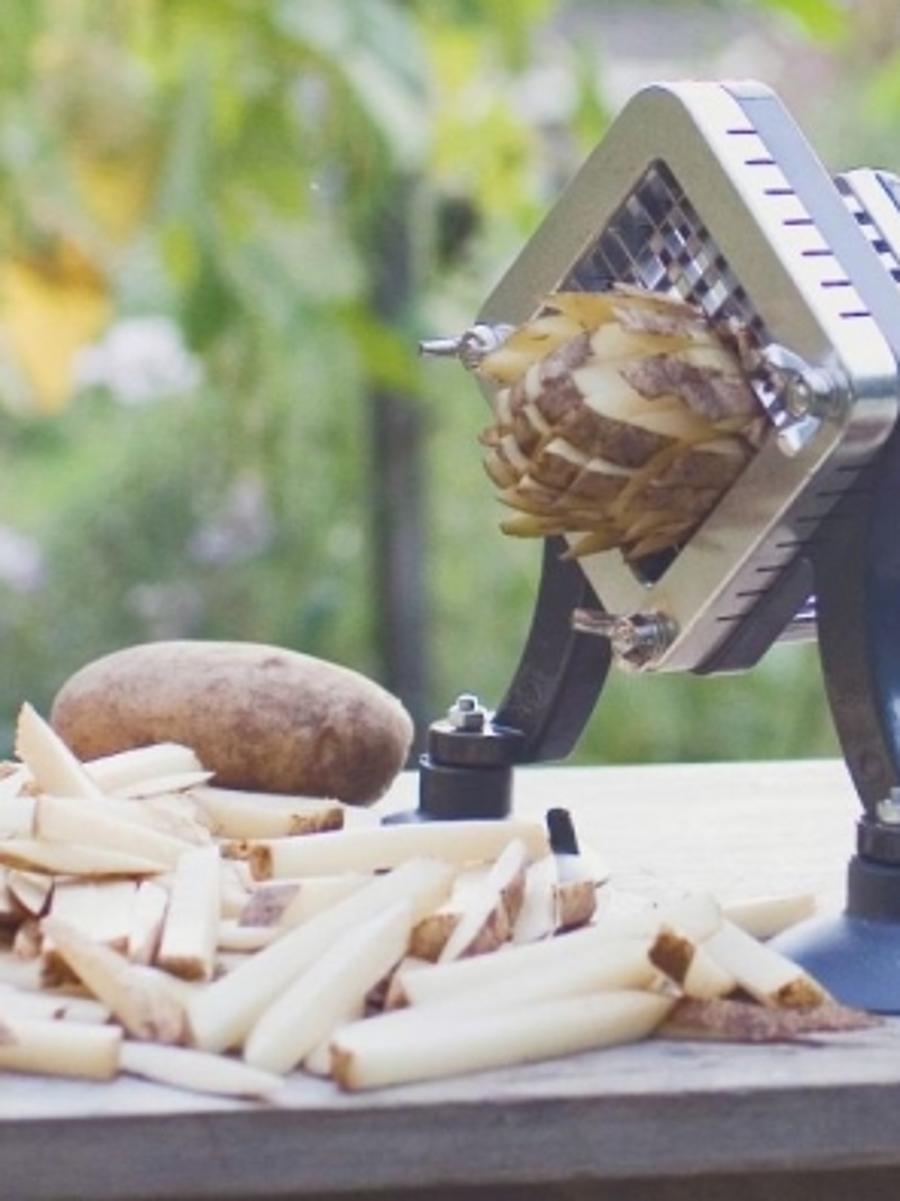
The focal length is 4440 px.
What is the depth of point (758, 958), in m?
1.031
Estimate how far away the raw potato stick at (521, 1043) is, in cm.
98.7
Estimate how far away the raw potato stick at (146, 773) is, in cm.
116.0
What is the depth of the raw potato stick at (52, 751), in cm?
111.5
